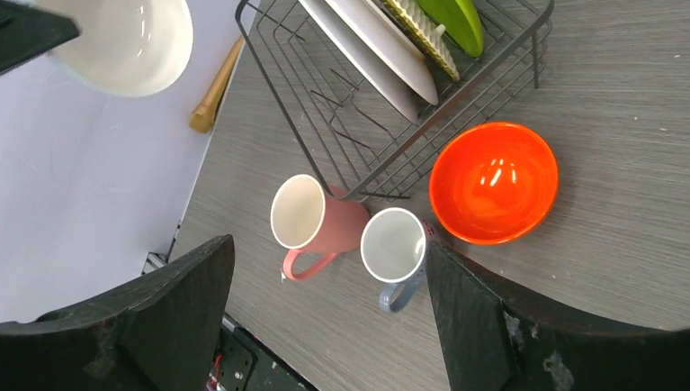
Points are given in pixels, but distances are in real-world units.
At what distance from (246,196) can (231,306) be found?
18.0 cm

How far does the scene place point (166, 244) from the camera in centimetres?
84.3

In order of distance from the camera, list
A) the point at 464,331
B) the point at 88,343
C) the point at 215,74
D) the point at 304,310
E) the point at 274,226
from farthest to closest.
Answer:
the point at 215,74, the point at 304,310, the point at 274,226, the point at 464,331, the point at 88,343

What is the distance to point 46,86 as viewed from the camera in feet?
2.041

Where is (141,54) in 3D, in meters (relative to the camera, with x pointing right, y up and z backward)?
(-0.175, 0.121, -0.330)

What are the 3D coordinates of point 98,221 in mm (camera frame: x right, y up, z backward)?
(-475, -50, -731)

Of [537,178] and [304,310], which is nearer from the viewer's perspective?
[537,178]

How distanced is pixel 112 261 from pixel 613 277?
2.712 ft

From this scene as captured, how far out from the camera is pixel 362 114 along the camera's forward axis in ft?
1.754

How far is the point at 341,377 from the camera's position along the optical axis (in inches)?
17.98

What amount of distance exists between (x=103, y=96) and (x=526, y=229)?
719mm

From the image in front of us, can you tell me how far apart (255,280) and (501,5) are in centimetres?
48.8

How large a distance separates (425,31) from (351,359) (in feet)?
1.181

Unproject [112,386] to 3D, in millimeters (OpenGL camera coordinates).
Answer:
(-42, -34, -68)

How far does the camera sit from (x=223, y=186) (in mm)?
701

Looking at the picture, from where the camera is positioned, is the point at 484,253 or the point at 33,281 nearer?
the point at 484,253

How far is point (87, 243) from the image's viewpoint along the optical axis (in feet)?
2.383

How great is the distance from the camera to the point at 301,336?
50.9 centimetres

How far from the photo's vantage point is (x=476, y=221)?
370mm

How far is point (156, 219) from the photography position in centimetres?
81.5

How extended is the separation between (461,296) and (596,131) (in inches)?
12.83

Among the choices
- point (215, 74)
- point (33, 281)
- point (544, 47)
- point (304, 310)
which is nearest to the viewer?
point (544, 47)

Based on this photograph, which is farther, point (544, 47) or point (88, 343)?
point (544, 47)
